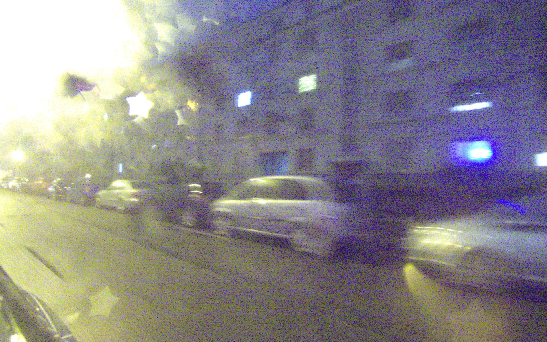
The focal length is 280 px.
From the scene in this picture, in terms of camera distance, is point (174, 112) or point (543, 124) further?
point (174, 112)

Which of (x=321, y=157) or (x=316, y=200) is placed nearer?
(x=316, y=200)

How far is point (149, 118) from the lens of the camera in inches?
1530

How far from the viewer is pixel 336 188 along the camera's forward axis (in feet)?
17.9

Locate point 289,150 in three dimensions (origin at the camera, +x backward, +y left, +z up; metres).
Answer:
(-22.74, -1.57, 1.54)

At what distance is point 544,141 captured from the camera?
13.2m

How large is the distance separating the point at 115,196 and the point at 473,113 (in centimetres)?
1810

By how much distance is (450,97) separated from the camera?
51.0 ft

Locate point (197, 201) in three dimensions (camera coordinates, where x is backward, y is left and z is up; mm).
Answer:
(-8505, 2144, -919)

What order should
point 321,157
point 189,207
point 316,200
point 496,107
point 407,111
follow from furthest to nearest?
point 321,157, point 407,111, point 496,107, point 189,207, point 316,200

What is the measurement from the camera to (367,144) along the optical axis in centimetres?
1857

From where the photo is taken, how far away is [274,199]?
616 cm

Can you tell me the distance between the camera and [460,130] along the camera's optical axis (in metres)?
15.2

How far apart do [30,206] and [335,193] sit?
16995mm

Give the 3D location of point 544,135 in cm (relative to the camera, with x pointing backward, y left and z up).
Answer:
(-1318, -1276, 156)

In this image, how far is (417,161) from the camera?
1650 centimetres

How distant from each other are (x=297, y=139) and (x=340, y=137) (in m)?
3.58

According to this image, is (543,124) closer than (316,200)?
No

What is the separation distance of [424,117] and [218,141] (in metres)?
19.0

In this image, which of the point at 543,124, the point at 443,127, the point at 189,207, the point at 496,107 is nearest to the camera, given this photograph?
the point at 189,207

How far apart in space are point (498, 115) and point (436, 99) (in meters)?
3.01

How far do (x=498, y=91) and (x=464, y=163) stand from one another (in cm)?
551

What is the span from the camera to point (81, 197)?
611 inches
